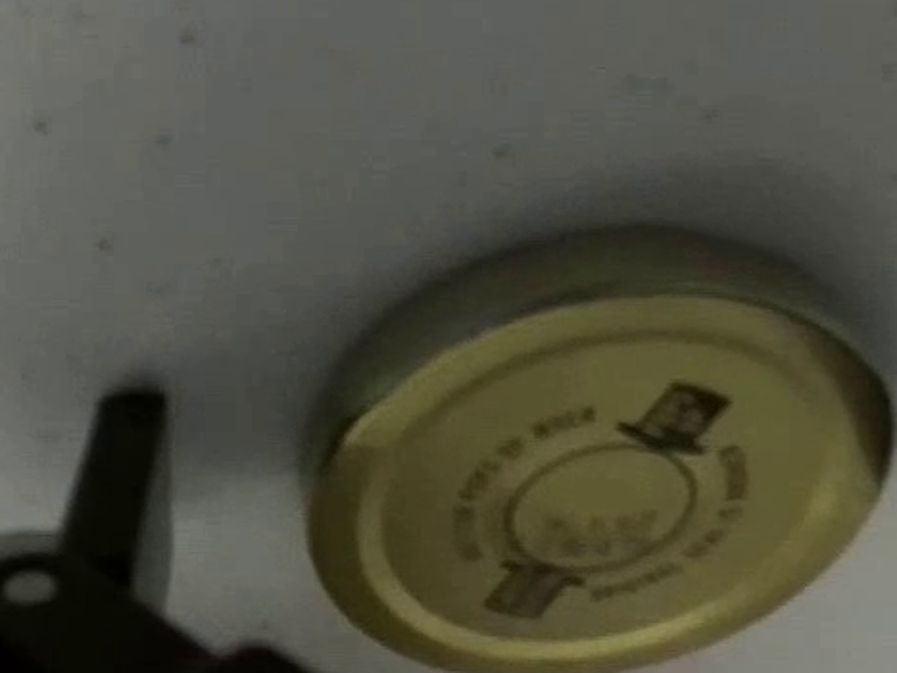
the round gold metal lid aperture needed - 6.2 centimetres
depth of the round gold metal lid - 14.9 centimetres
